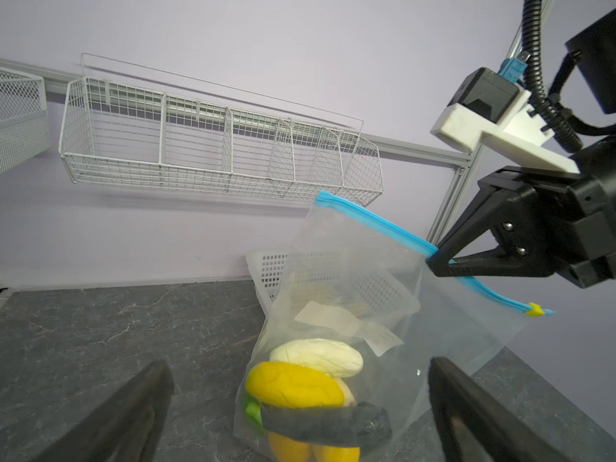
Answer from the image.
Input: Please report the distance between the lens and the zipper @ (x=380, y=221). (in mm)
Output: 223 mm
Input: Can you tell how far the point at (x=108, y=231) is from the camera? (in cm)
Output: 54 cm
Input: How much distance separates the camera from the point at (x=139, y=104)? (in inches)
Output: 18 in
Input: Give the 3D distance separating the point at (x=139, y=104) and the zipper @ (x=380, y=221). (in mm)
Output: 472 mm
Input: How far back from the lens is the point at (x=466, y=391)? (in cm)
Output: 7 cm
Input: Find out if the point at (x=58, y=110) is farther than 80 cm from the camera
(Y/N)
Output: N
